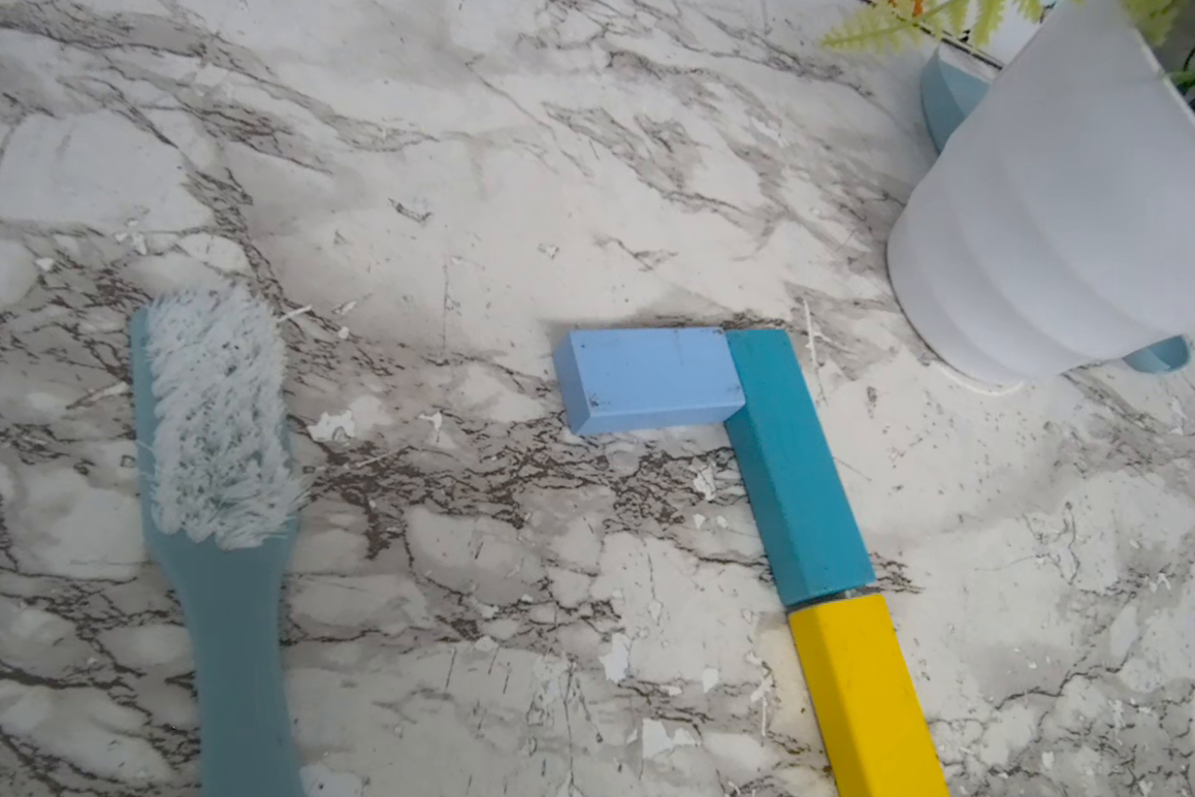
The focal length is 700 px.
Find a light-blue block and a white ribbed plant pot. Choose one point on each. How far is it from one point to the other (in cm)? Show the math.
Light-blue block: pixel (637, 379), depth ≈ 22.3 cm
White ribbed plant pot: pixel (1084, 236), depth ≈ 23.3 cm
Offset in the image plane ≈ 15.8 cm
Depth offset = 23.3 − 22.3 = 1.0 cm
Total distance = √(offset in the image plane² + depth offset²) = √(15.8² + 1.0²) = 15.8 cm
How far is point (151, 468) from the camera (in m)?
0.167
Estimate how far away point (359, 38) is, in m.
0.251
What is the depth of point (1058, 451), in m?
0.315
